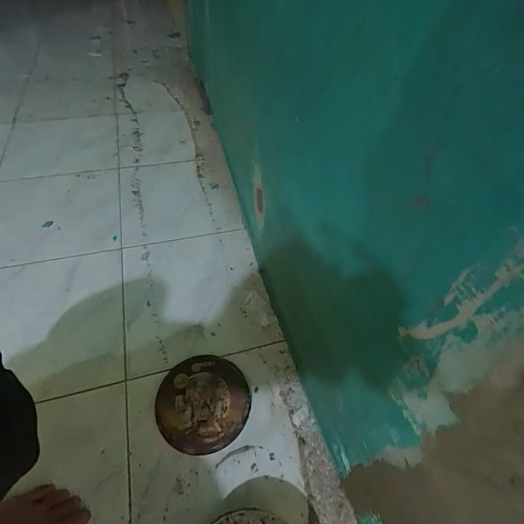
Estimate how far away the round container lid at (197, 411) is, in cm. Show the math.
Edge pixels: (203, 354), (202, 455)
True span ≈ 16.4 cm
Span in the image = √((203 − 202)² + (455 − 354)²) = 101 px
Focal length ≈ 330 px
Distance = focal length × true span ÷ span in the image = 330 × 16.4 ÷ 101 = 53.6 cm
